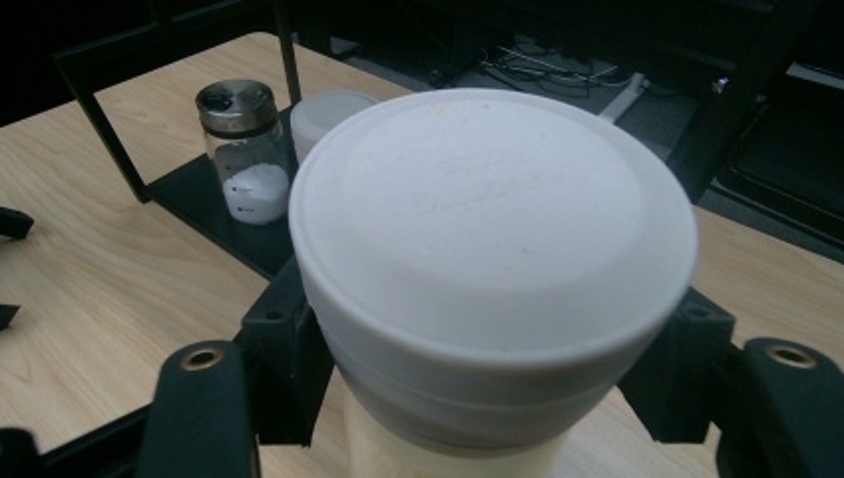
- d(the metal lid at <235, 102>, the white lid at <494, 234>) (millimetres): 307
- camera range to the metal lid at <235, 102> (millimetres): 313
- the metal lid at <235, 102> width (millimetres): 53
- camera depth of the white lid at <494, 234> (millimetres): 61
- width across the white lid at <494, 234> (millimetres): 58
